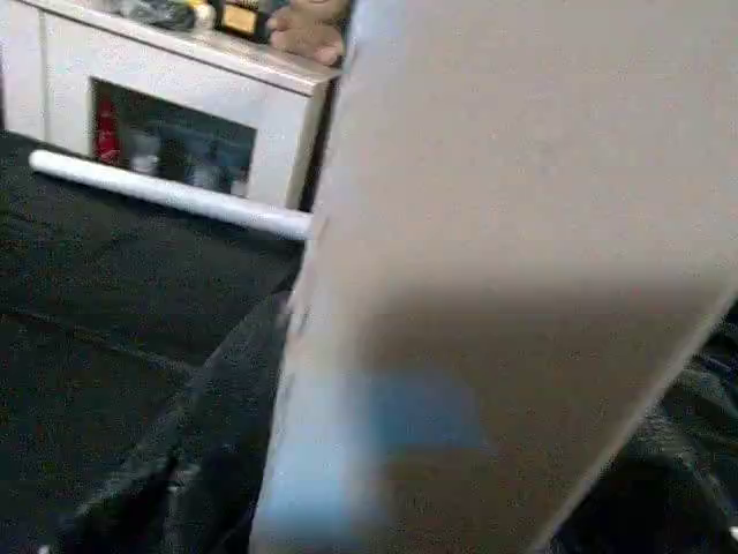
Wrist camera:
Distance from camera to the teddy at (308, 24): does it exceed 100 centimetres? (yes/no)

No

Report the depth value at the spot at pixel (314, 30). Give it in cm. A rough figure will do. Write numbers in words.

Seventy-one centimetres

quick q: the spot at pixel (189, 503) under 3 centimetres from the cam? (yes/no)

No

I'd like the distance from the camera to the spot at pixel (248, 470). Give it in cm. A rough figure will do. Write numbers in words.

Seven centimetres

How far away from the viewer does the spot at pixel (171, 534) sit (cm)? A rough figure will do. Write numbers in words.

Six centimetres

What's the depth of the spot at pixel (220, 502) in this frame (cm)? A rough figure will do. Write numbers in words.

Six centimetres

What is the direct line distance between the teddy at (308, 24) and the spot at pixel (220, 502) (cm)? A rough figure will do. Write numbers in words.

Seventy-eight centimetres

